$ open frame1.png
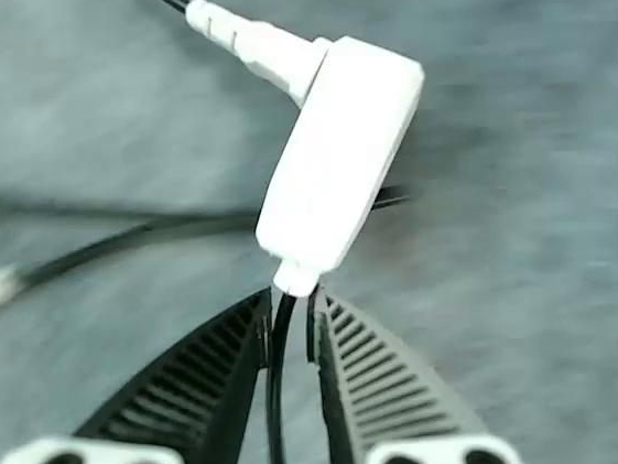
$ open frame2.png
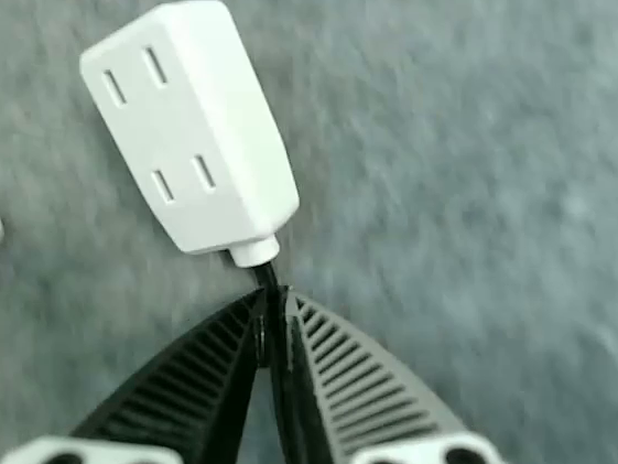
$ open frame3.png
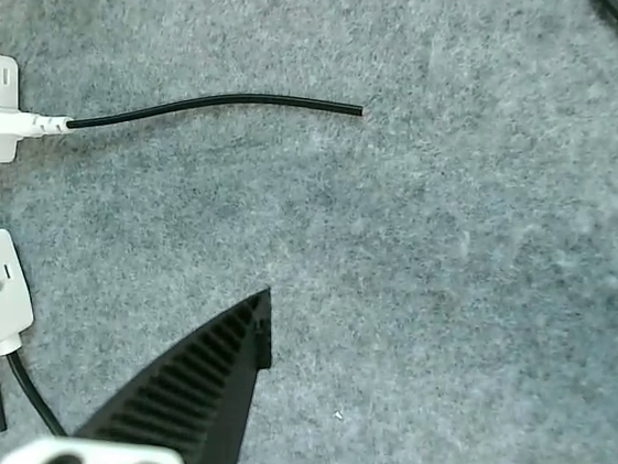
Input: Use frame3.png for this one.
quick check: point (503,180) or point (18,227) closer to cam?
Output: point (503,180)
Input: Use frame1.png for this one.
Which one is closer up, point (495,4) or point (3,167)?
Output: point (495,4)
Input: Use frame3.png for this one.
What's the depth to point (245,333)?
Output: around 11.5 centimeters
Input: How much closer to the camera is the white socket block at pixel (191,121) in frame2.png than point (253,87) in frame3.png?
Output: 9.5 centimeters
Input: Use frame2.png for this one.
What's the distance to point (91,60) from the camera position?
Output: around 11.7 centimeters
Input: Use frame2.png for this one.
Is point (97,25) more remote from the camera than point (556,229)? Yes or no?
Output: yes
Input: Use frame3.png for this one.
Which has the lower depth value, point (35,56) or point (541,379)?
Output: point (541,379)
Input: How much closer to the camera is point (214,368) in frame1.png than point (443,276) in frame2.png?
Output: 2.4 centimeters
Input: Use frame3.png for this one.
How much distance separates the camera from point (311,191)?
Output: around 20.5 centimeters
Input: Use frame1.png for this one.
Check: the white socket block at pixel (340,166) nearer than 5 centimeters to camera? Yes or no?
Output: no
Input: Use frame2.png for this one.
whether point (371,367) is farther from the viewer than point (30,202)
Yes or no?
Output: no
